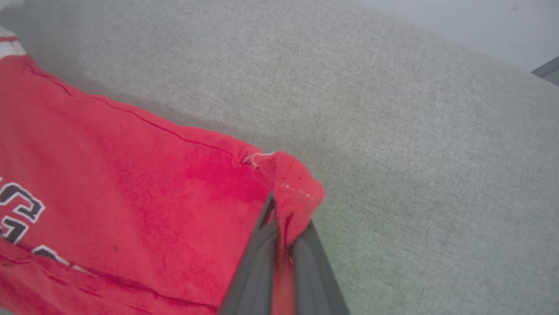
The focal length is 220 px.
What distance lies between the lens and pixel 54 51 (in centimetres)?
20.5

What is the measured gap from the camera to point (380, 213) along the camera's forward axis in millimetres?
165

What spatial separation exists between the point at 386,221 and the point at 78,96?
266 millimetres

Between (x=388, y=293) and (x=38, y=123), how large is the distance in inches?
11.93

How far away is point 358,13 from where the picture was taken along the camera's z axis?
0.706ft

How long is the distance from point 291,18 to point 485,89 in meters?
0.198

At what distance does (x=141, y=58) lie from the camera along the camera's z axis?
0.198 metres

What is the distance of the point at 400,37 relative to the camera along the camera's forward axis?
208 mm

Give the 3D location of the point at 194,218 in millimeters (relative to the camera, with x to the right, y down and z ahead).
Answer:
(-62, 44, 154)

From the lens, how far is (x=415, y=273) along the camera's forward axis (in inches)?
6.12

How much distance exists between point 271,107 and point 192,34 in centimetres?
11.1

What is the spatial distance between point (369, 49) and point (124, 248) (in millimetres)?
265

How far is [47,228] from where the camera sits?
0.153 m

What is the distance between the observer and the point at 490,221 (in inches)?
6.44

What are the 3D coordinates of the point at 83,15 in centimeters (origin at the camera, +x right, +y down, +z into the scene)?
(-20.9, -15.2, 21.6)

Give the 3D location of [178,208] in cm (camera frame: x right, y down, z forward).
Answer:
(-7.3, 3.7, 15.6)

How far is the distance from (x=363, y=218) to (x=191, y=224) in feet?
0.420

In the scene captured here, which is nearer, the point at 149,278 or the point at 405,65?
the point at 149,278

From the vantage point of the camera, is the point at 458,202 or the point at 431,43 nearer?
the point at 458,202

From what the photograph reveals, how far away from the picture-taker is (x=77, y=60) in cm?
20.0

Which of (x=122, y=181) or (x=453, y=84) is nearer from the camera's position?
(x=122, y=181)
